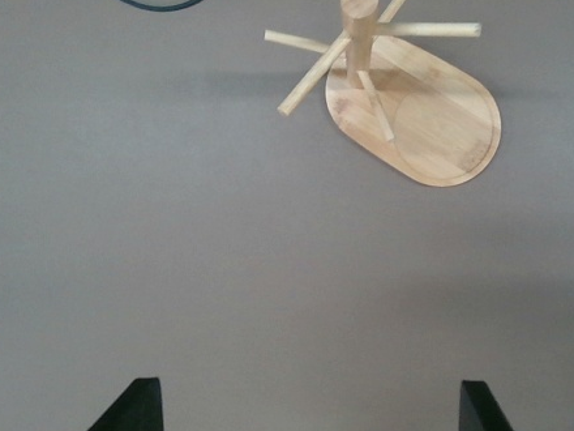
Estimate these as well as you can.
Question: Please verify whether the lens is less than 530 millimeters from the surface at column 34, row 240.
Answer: No.

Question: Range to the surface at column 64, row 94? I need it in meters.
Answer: Close to 0.651 meters.

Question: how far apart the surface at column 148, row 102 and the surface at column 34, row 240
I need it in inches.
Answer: Close to 9.0 inches.

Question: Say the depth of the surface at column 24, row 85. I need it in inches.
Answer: Estimated at 25.9 inches.

